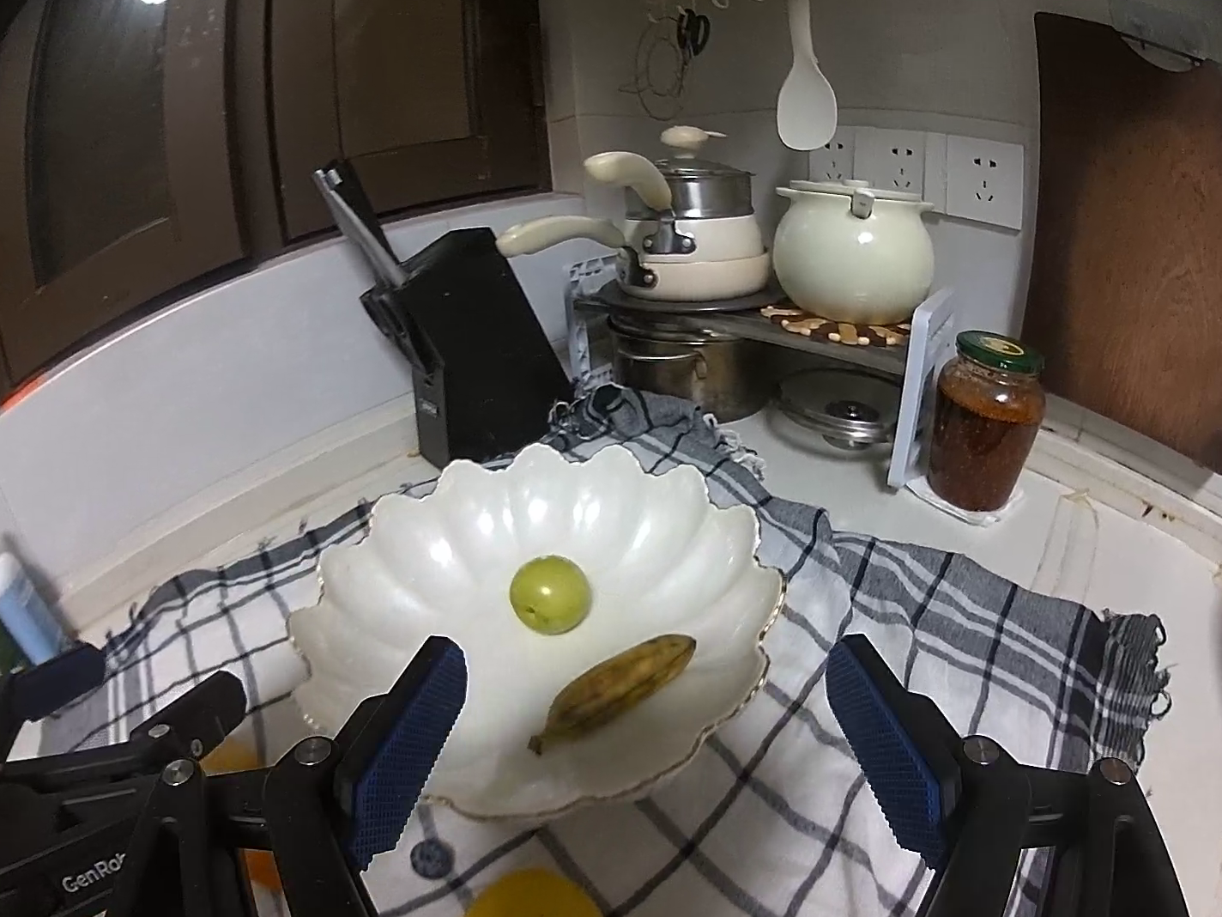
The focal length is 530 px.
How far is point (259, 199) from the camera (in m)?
0.384
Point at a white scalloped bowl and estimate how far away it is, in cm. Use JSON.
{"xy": [432, 566], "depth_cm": 36.0}
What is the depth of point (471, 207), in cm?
54.8
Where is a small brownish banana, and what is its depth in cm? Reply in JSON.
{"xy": [623, 694], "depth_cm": 26.0}
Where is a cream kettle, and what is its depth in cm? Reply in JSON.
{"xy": [853, 261], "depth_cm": 39.8}
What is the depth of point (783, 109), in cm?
40.5
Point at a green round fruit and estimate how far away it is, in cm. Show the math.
Pixel: (551, 594)
Edges: (532, 559), (568, 631)
Size in pixels = sqrt((568 - 532)**2 + (631 - 559)**2) = 80 px
Physical size ~ 5.0 cm
Distance from the camera = focal length * physical size / size in pixels = 530 * 5.0 / 80 = 33.1 cm
